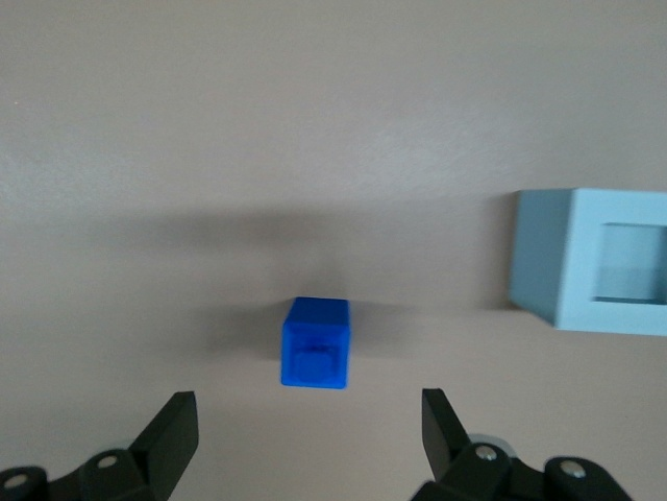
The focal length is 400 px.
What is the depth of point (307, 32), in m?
0.31
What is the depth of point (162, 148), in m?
0.32
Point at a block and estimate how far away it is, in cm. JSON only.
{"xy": [589, 258], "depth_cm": 25.1}
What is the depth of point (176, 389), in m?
0.35
